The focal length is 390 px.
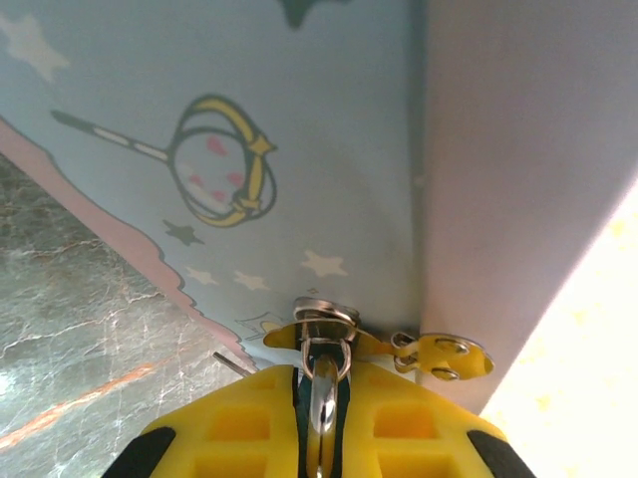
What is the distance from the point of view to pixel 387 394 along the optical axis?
0.244 feet

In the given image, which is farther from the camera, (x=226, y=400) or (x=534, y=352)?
(x=534, y=352)

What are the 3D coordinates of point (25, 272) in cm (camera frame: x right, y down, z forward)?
(-7.3, 0.8, 9.8)

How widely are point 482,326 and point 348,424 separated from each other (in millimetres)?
29

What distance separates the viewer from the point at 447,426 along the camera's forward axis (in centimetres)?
6.5

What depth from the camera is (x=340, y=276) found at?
0.07 metres

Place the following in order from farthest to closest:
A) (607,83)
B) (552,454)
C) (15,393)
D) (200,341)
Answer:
(552,454) → (200,341) → (15,393) → (607,83)

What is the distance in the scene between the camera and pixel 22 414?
0.11 m

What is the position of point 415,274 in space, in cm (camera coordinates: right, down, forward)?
(1.6, 0.6, 6.3)

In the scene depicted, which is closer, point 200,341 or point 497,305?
point 497,305

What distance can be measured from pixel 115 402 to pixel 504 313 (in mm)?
135

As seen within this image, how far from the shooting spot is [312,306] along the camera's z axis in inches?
3.03

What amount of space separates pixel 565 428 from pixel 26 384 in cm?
67.4

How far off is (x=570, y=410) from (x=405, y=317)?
646 millimetres

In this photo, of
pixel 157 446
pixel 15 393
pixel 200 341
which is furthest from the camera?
pixel 200 341

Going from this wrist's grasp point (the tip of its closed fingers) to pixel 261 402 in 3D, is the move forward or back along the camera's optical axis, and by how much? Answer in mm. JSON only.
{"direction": "back", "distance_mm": 22}

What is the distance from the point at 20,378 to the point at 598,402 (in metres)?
0.69

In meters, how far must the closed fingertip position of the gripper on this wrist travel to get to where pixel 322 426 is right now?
0.03

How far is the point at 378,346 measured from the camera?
82 mm

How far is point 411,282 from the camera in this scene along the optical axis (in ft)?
0.21

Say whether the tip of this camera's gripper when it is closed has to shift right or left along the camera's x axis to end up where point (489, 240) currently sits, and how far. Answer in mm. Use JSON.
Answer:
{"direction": "right", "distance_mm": 23}

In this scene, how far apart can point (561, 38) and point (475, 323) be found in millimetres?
48

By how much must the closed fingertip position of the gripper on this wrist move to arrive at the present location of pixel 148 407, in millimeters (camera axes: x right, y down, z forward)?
(-68, 33, 62)

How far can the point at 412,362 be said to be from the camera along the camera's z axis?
8.3cm

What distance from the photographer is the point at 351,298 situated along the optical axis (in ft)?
0.24

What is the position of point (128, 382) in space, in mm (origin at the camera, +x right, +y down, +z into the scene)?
(-68, 52, 142)

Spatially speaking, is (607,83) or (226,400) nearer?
(607,83)
